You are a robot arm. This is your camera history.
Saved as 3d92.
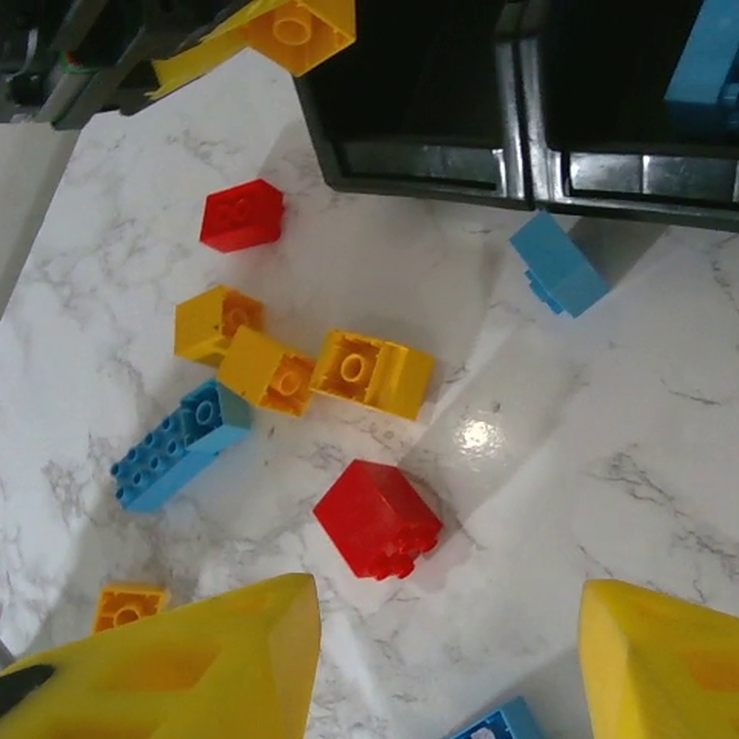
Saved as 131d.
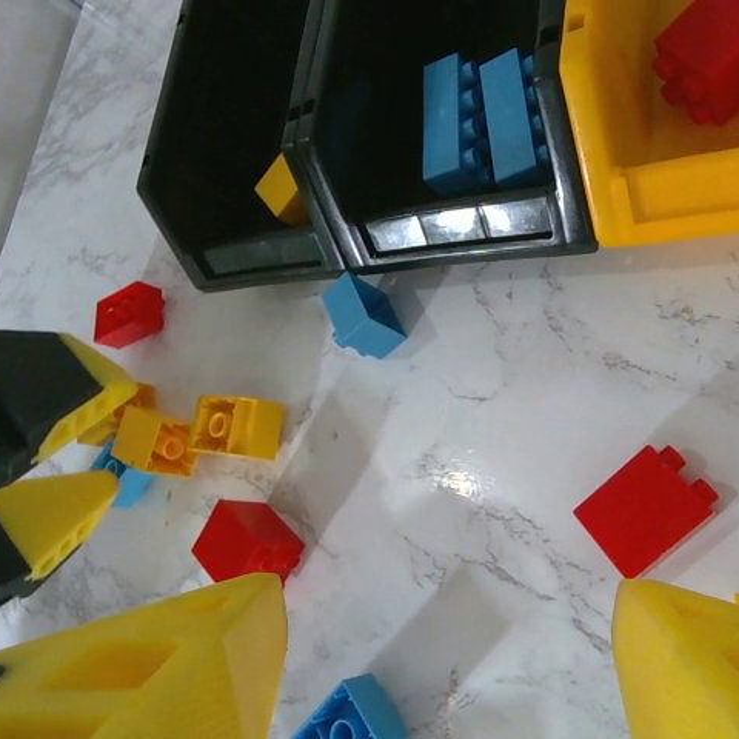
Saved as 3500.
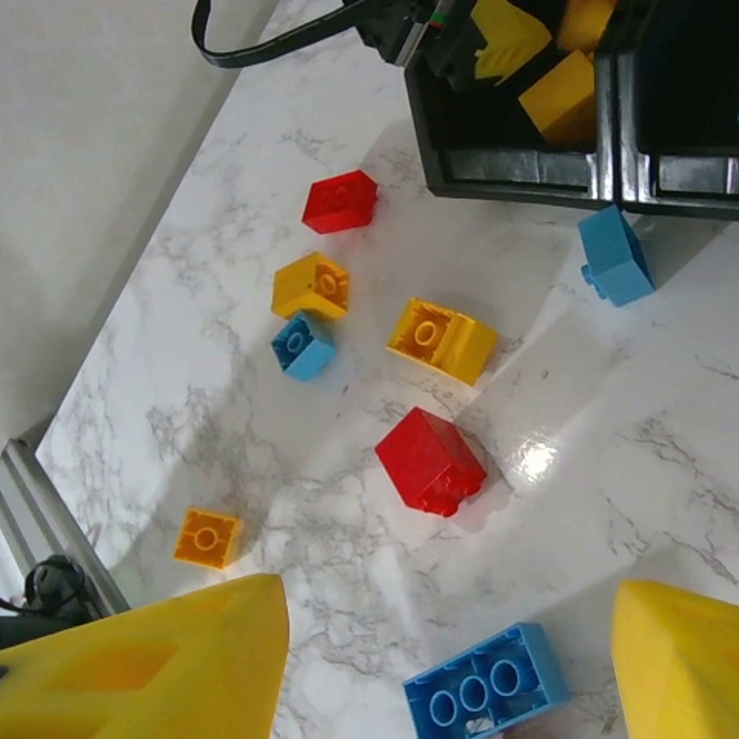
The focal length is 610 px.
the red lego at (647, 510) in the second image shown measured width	3.9 centimetres
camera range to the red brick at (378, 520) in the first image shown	24.6 centimetres
